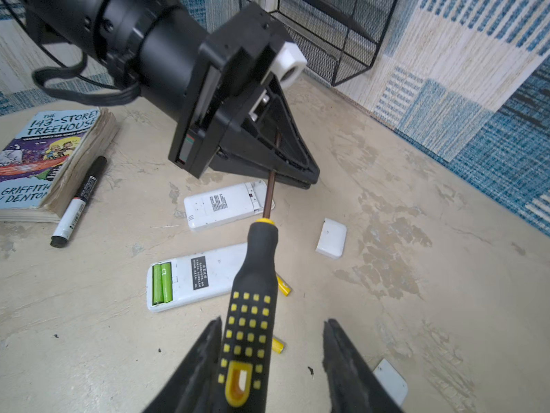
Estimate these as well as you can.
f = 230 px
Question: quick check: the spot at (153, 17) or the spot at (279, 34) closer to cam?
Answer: the spot at (153, 17)

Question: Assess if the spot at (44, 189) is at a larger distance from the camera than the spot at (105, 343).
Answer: yes

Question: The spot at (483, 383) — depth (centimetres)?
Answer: approximately 26.9 cm

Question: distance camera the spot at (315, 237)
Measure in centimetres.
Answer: approximately 34.7 cm

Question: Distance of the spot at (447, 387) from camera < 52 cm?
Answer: yes

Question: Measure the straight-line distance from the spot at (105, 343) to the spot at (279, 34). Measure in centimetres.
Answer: approximately 31.7 cm

